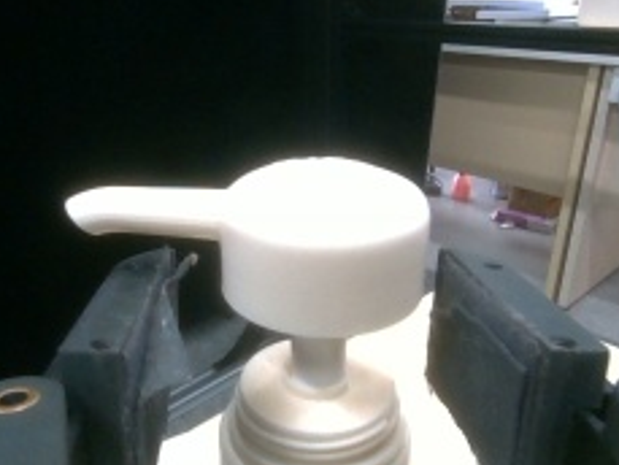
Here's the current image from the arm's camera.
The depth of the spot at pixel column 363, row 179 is 8.7 cm.
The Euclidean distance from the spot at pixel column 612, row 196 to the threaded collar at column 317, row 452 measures 164.3 cm.
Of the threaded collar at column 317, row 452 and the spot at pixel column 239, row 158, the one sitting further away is the spot at pixel column 239, row 158.
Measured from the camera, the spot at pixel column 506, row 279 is 9.2 cm away.
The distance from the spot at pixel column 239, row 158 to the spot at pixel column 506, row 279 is 128.7 cm.
